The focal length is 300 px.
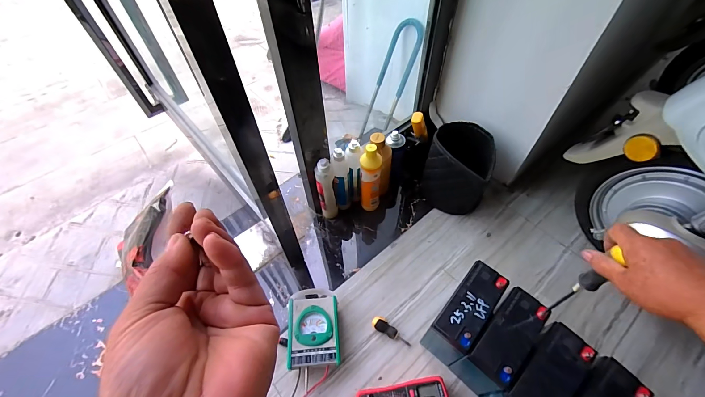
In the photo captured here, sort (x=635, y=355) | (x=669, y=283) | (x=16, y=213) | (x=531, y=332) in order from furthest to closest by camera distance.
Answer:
(x=16, y=213) > (x=635, y=355) > (x=531, y=332) > (x=669, y=283)

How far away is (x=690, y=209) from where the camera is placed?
0.606 m

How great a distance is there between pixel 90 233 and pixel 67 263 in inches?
4.59

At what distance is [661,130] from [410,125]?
1.838 ft

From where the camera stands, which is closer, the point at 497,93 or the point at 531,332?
the point at 531,332

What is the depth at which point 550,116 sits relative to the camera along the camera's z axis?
73.1cm

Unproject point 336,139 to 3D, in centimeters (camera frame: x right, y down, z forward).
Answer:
(-6.0, -21.7, 109.4)

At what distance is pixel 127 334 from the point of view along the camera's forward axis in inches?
5.48

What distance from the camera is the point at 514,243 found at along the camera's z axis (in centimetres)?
83.4

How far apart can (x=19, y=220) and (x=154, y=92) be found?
0.707m

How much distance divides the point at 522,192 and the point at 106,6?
1439 millimetres

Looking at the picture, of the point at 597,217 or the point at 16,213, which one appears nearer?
the point at 597,217

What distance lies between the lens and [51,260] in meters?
0.893

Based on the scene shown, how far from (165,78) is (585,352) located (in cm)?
147.9

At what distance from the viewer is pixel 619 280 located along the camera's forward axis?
343 millimetres

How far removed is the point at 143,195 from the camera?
1.093 metres

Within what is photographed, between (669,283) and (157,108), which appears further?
(157,108)

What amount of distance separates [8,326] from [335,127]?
1077 millimetres

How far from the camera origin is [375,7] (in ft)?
3.506

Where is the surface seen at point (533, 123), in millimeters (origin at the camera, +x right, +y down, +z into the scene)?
(474, -196, 779)

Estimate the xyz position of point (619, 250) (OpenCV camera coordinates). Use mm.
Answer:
(322, 62, 359)

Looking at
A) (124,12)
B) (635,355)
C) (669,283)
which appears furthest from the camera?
(124,12)

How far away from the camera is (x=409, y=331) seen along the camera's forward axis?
0.705 metres
